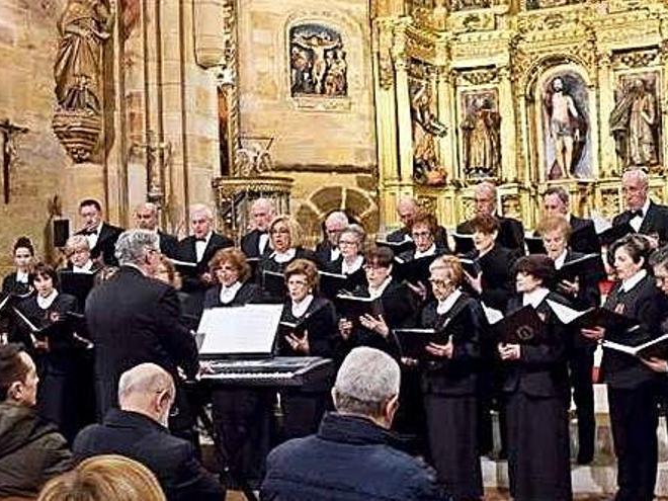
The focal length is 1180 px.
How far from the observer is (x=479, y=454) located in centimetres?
661

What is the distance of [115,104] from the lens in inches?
491

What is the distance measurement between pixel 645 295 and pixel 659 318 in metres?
0.14

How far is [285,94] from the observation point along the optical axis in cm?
1757

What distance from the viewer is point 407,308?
6699 mm

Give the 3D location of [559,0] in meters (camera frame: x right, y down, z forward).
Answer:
(3.52, -3.91, 18.43)

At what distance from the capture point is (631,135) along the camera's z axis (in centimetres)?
1761

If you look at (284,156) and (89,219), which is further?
(284,156)

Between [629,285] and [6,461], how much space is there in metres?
3.19

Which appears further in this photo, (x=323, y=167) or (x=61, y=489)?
(x=323, y=167)

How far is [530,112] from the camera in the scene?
60.7 feet

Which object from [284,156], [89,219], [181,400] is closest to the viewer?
[181,400]

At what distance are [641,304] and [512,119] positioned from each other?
1282 centimetres

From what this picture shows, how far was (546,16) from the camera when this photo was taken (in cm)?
1832

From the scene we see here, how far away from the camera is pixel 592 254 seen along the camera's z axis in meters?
6.73

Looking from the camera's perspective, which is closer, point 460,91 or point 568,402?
point 568,402

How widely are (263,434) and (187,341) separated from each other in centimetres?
154

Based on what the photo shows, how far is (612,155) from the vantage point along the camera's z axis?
58.4ft

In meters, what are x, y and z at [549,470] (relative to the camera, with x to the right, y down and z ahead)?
(1.13, 1.15, 6.18)

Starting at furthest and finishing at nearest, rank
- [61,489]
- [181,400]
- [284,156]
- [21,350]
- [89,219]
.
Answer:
[284,156] > [89,219] > [181,400] > [21,350] > [61,489]

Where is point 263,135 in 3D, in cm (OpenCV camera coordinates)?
(-103, -169, 1737)

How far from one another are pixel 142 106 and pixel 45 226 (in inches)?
74.8

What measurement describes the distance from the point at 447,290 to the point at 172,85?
23.3 ft
